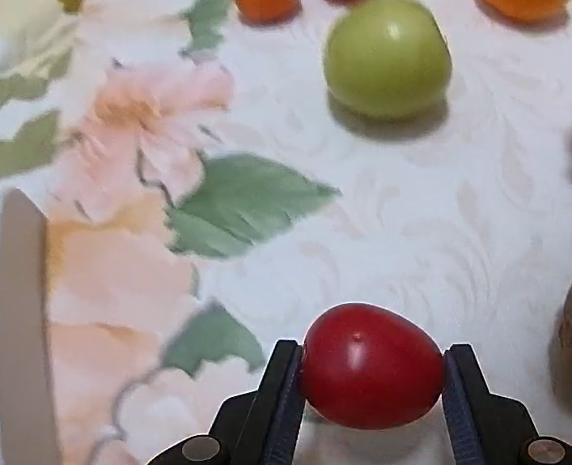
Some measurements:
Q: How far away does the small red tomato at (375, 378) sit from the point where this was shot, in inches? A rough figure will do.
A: Around 4 in.
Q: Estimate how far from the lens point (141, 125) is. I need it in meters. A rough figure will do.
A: Roughly 0.23 m.
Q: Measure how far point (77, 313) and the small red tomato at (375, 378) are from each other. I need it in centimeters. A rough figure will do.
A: Roughly 13 cm in a straight line.
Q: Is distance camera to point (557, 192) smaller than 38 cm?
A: yes
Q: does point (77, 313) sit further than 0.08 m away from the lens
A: yes
